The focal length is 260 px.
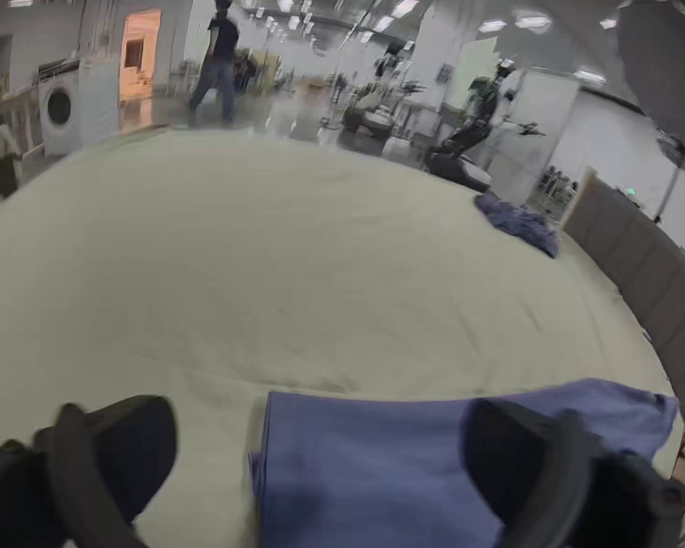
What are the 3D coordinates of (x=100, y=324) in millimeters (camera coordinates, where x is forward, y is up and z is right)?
(162, -44, -208)

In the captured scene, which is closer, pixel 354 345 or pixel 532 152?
pixel 354 345

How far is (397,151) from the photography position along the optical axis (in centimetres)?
310.4

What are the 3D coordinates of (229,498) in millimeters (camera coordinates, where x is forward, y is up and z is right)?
(111, -136, -65)

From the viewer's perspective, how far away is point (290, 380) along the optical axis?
0.619ft

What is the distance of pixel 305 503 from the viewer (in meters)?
0.12

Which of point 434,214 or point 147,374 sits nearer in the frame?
point 147,374

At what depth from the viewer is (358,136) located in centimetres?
346.7

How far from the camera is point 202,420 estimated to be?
0.14 meters

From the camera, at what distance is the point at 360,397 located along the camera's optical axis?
19.4cm

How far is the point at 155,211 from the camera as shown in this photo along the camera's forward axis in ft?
0.99

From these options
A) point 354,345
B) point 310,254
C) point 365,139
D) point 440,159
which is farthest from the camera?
point 365,139

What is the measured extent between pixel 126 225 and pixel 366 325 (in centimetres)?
32.6

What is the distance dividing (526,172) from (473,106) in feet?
3.12

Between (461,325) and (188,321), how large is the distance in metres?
0.29

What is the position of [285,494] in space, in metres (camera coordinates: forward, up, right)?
(0.120, -0.132, -0.031)

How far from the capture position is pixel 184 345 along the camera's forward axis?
0.18 metres

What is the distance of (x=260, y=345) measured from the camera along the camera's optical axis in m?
0.20

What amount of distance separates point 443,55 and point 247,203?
21.145 ft

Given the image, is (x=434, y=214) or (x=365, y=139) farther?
(x=365, y=139)

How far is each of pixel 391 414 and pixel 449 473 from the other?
0.07 meters

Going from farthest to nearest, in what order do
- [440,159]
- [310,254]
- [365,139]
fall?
1. [365,139]
2. [440,159]
3. [310,254]

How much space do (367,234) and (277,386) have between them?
0.27 metres
